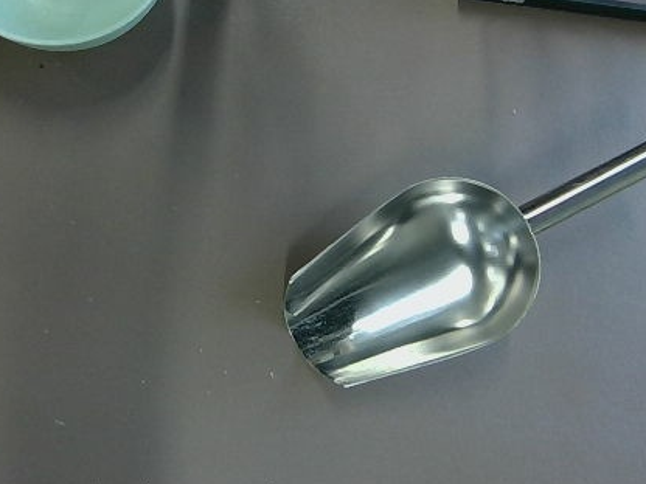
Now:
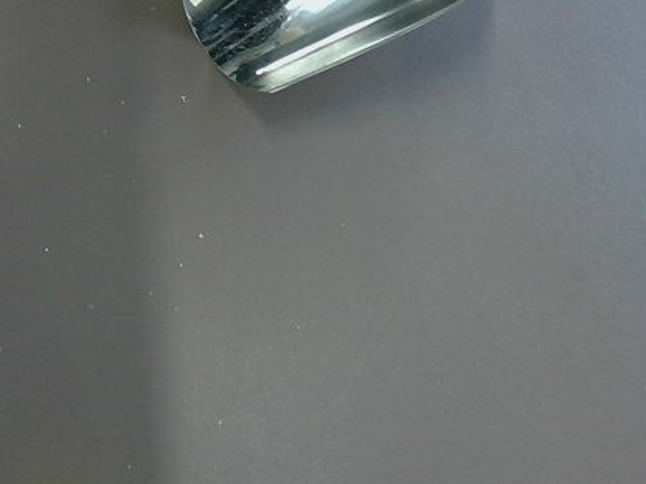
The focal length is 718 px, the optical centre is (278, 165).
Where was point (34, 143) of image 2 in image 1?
[152, 396]
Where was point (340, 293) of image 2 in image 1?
out of view
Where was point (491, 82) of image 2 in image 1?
[505, 390]
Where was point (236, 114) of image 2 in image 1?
[311, 391]
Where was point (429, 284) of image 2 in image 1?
out of view
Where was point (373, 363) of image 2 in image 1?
out of view
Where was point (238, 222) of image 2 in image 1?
[302, 480]
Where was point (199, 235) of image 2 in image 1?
out of view
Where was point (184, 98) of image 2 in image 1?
[272, 374]
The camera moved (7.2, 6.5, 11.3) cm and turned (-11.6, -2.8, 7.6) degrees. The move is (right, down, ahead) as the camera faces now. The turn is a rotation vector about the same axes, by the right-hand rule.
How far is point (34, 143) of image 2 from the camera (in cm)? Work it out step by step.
Match in image 1: (152, 396)
Lens distortion: small
Without the rotation = (152, 396) rotated by (11.6, 2.8, -7.6) degrees = (213, 254)
Shift in x = 213 - 34 = 179 px
Pixels from centre = 213 - 278 = -65 px
Depth = (focal length * move right - pixels from centre * move ahead) / shift = (718 * 7.2 - (-65) * 11.3) / 179 = (5169.6 - (-734.5)) / 179 = 5904.1 / 179 = 33.0 cm
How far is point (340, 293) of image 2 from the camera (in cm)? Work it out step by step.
Match in image 1: out of view, so can't triangulate
Estimated depth: about 33.2 cm
